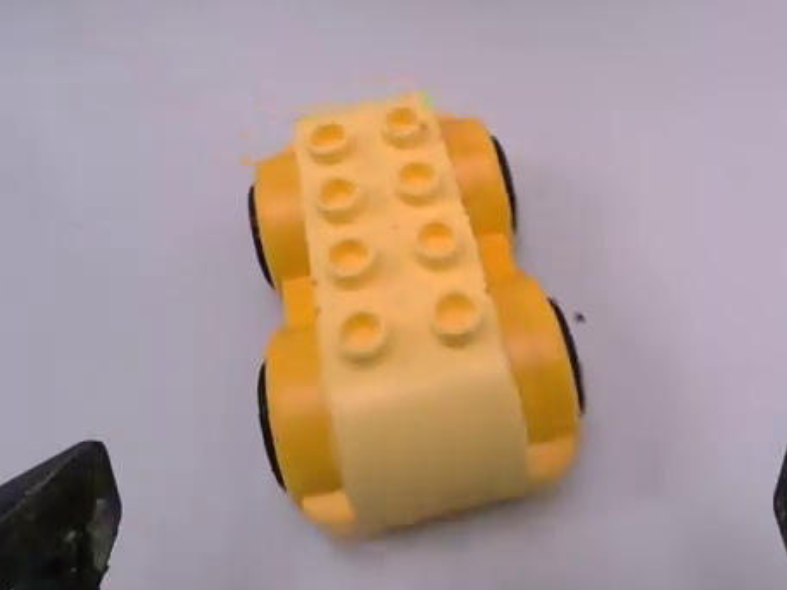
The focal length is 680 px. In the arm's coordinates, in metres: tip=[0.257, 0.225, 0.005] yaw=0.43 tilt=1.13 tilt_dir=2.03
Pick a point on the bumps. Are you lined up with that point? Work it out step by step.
Bumps: at (351, 259)
Where the gripper would land, going straight down: (464, 556)
Error right in the picture ~ -0.018 m
Error up in the picture ~ 0.044 m
Picture right, in the arm's axes = (cos(yaw), sin(yaw)) = (cos(0.43), sin(0.43)) = (0.909, 0.417)
Picture up, in the arm's axes = (-sin(yaw), cos(yaw)) = (-0.417, 0.909)
Move = error right * picture right + error up * picture up = -0.018 * (0.909, 0.417) + 0.044 * (-0.417, 0.909) = (-0.035, 0.032) m
Target = tip + move = (0.257, 0.225) + (-0.035, 0.032) = (0.222, 0.257) m
Distance to move = sqrt((-0.035)**2 + 0.032**2) = 0.047 m
Lined up (within 0.02 m)? 0.047 >= 0.02, so no
